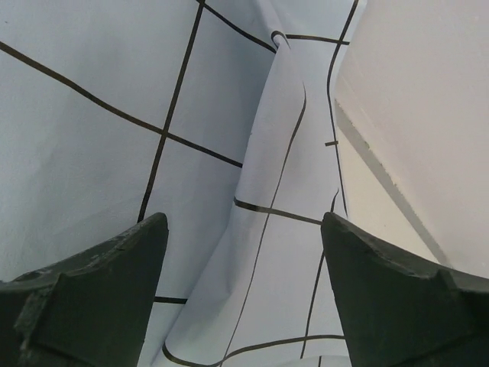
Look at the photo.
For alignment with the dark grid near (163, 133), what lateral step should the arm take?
4 cm to the left, more or less.
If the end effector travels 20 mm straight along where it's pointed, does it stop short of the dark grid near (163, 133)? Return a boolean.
true
